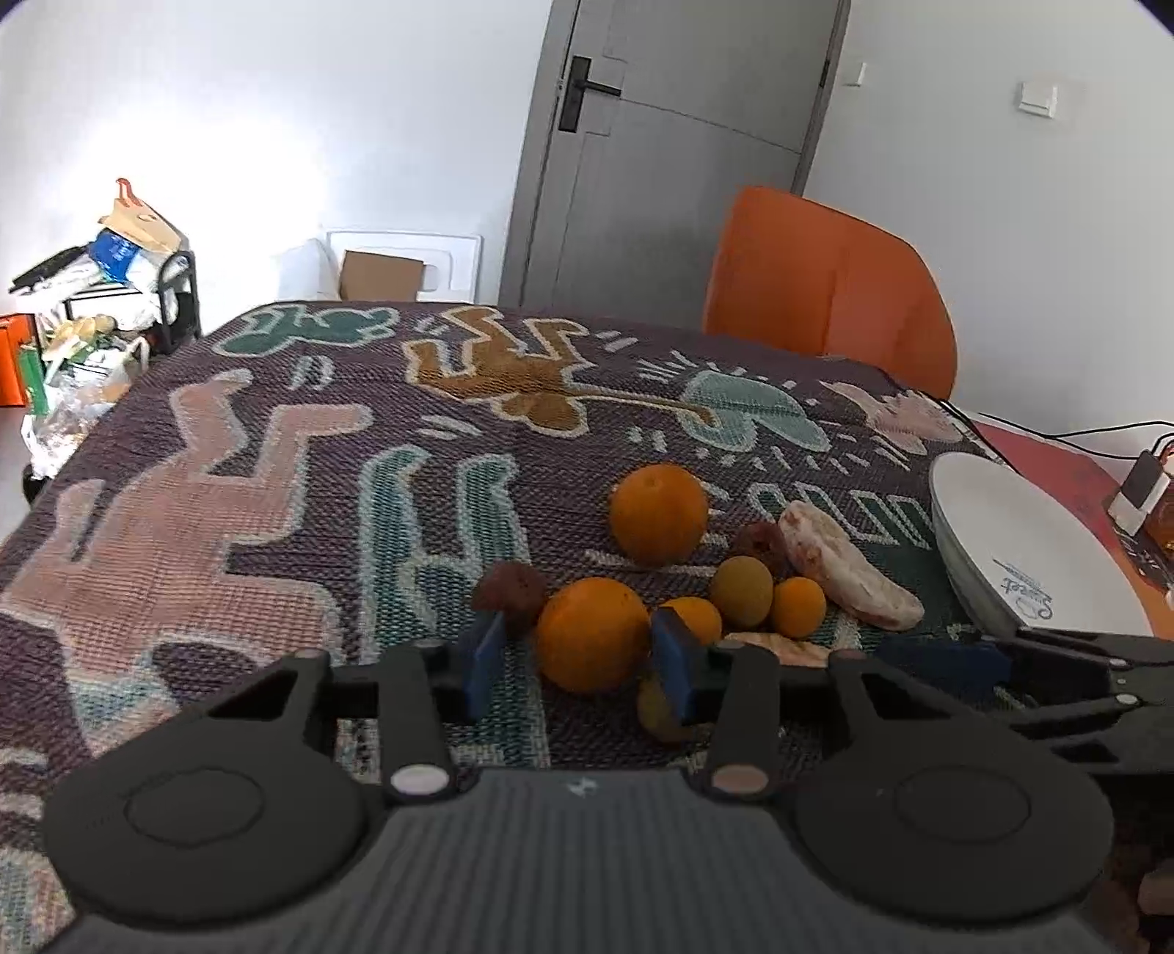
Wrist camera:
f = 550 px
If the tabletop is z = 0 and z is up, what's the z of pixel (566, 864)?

9.2 cm

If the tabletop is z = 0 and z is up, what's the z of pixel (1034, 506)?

2.5 cm

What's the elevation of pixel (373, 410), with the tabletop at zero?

0.0 cm

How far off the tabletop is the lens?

14.9 cm

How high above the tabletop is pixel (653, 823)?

9.1 cm

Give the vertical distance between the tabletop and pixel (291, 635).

0.0 cm

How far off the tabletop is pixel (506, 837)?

8.9 cm

